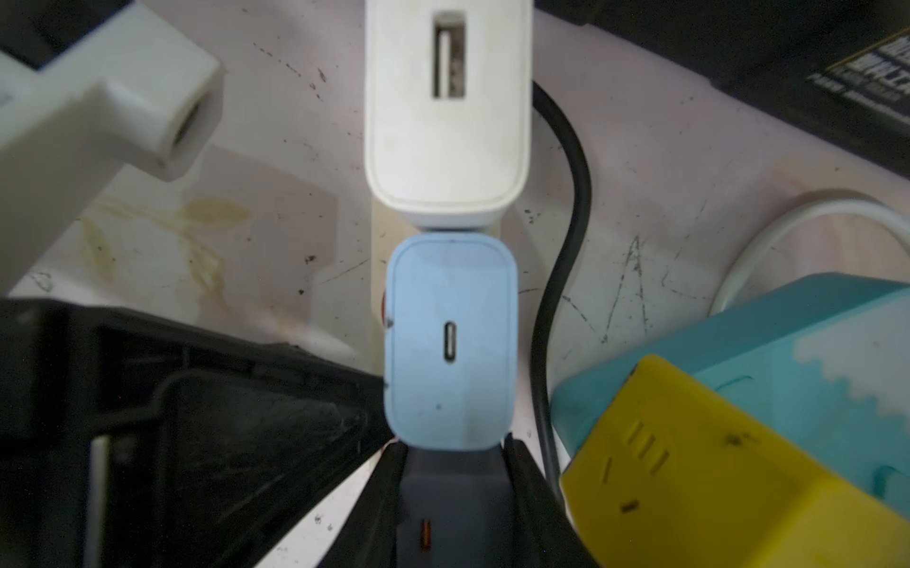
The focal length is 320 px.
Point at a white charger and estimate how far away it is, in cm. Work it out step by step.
Location: (447, 131)
Endpoints: (365, 112), (530, 115)
Span in pixels = sqrt((530 - 365)^2 + (115 - 112)^2) = 165 px
Physical span: about 3.1 cm
Depth = focal length * physical span / span in pixels = 320 * 3.1 / 165 = 6.0 cm
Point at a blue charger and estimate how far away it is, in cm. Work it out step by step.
Location: (453, 273)
Endpoints: (384, 340), (516, 341)
Span in pixels = sqrt((516 - 384)^2 + (341 - 340)^2) = 132 px
Physical span: about 2.8 cm
Depth = focal length * physical span / span in pixels = 320 * 2.8 / 132 = 6.8 cm
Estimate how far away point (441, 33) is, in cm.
6.1
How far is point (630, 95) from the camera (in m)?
0.15
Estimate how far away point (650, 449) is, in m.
0.09
